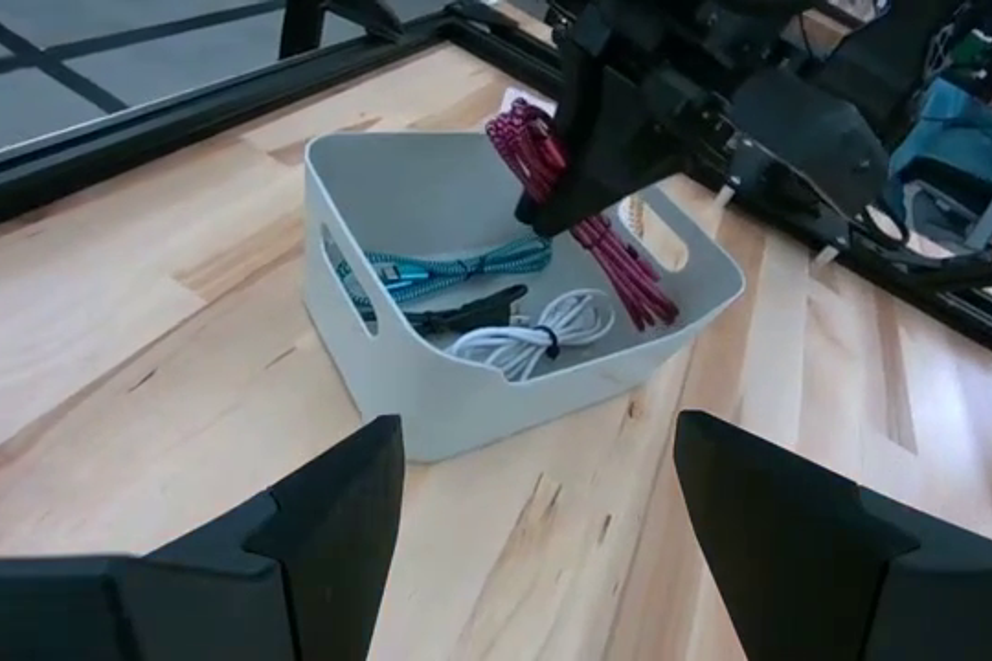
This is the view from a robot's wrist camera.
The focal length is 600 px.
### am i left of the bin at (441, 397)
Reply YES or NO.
NO

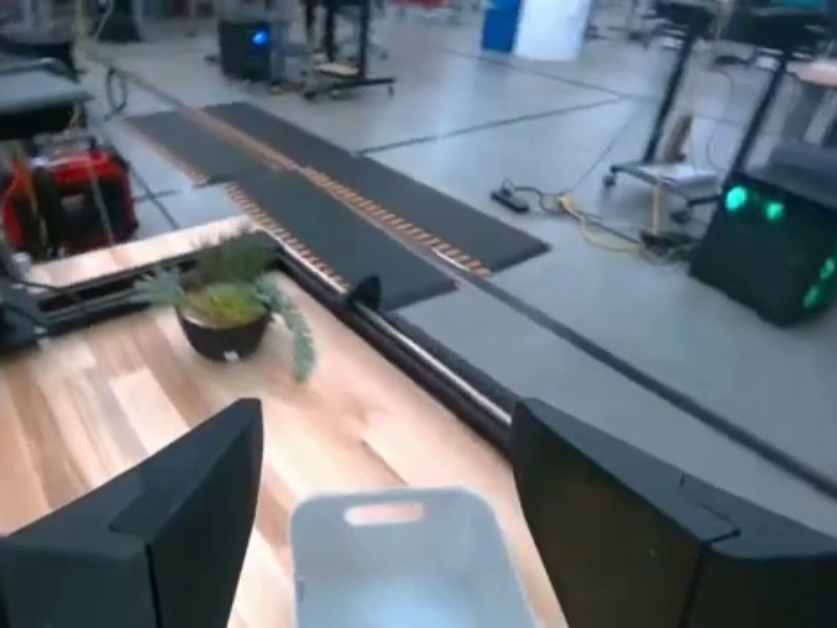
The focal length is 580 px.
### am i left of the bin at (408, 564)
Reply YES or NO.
YES

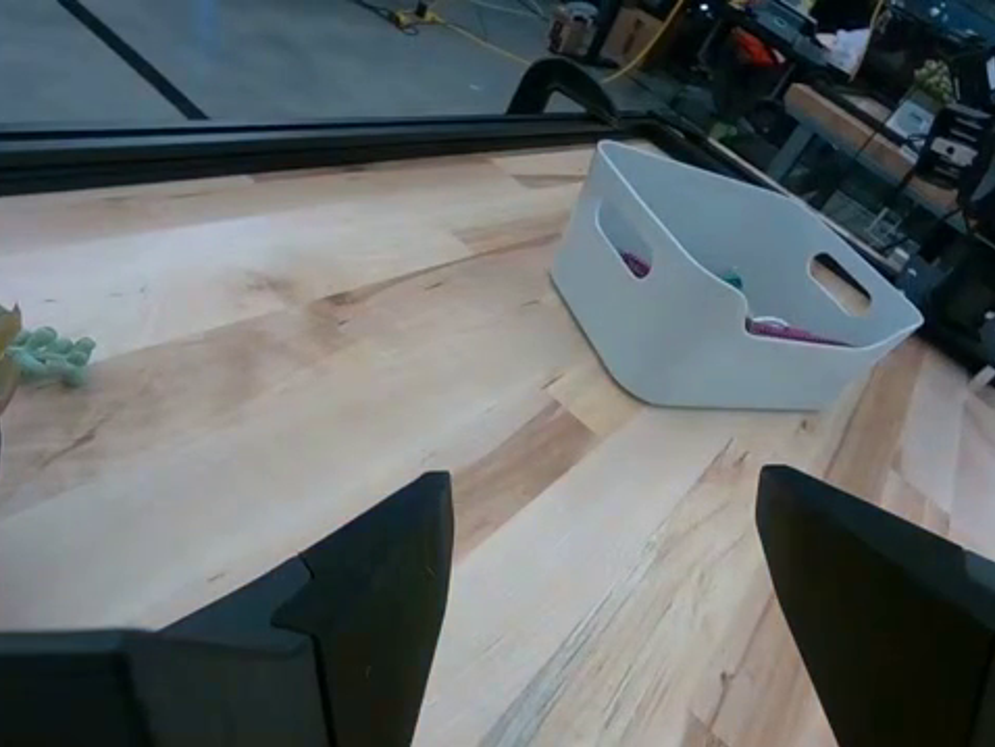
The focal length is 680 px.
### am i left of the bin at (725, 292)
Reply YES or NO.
YES

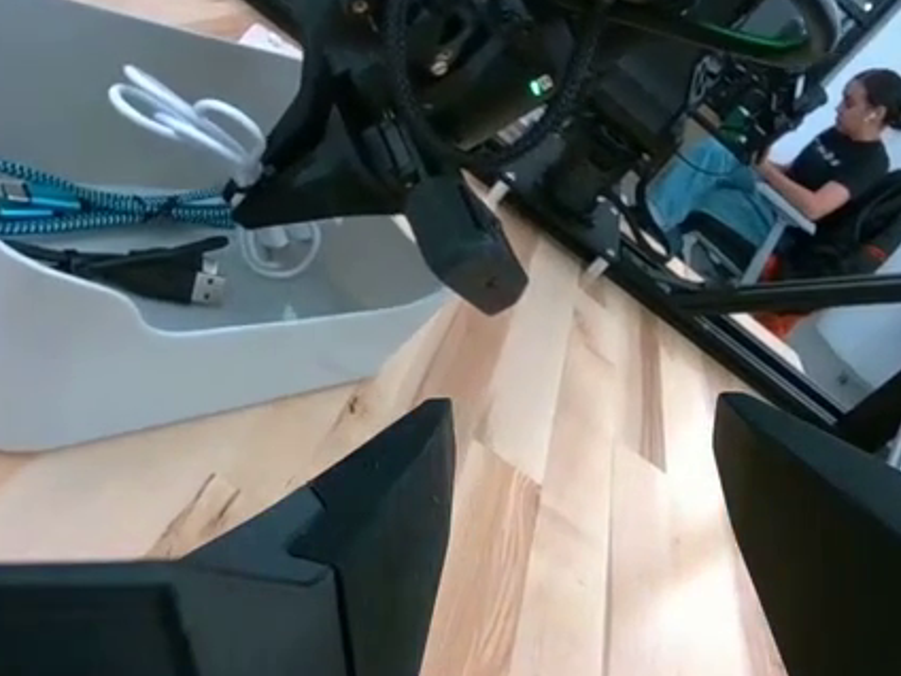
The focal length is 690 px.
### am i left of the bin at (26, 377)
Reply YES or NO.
NO

